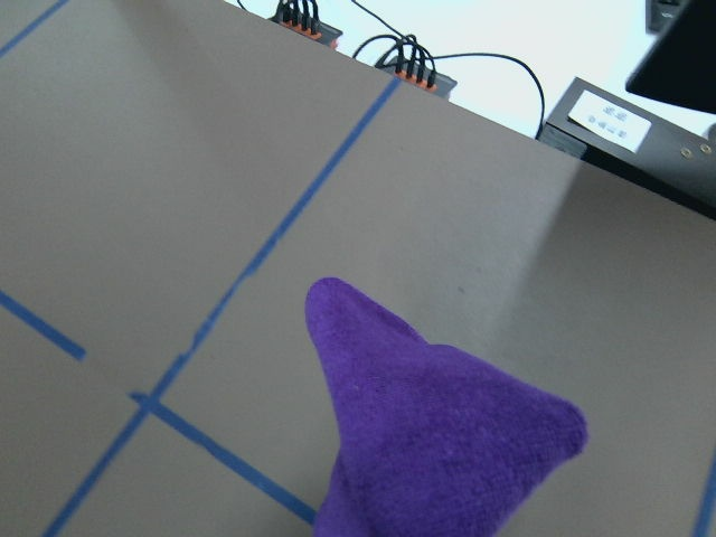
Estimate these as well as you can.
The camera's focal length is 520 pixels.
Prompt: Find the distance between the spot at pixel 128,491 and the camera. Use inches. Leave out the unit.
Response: 15.1

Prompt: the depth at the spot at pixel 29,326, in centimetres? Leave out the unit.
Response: 43.5

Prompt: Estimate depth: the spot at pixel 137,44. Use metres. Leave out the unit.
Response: 0.565

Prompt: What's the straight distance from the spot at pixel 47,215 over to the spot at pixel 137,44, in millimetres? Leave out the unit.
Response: 219

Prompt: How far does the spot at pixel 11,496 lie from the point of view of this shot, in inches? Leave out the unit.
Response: 15.0

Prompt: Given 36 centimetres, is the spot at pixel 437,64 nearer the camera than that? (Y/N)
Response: N

